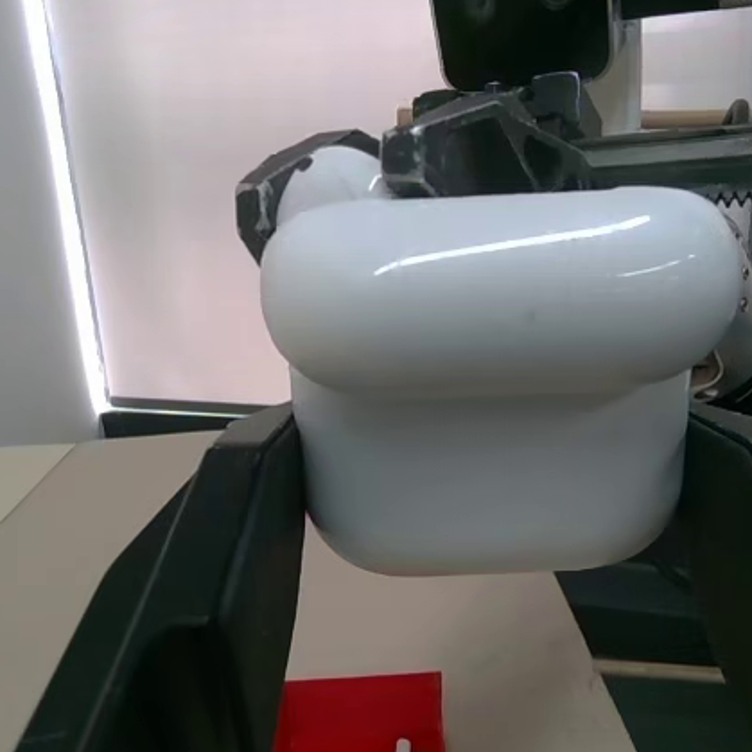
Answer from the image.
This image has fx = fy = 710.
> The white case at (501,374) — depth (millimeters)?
roughly 74 millimeters
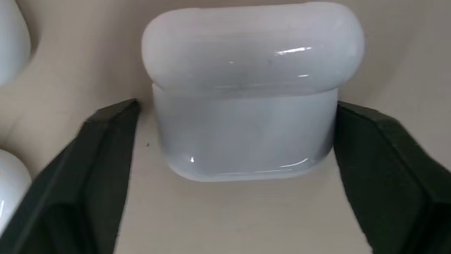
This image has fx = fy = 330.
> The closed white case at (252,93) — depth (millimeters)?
roughly 77 millimeters
